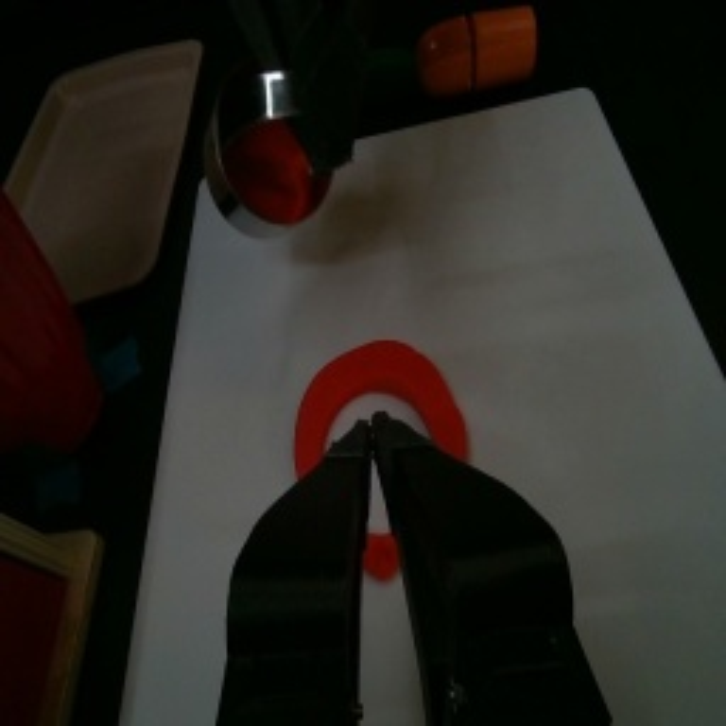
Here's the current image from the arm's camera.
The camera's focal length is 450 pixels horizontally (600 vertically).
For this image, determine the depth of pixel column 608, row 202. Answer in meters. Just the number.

0.242

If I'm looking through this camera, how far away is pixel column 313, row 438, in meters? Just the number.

0.209

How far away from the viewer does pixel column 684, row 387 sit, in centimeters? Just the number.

19.3

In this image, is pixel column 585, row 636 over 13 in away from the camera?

no

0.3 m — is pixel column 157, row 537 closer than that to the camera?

yes

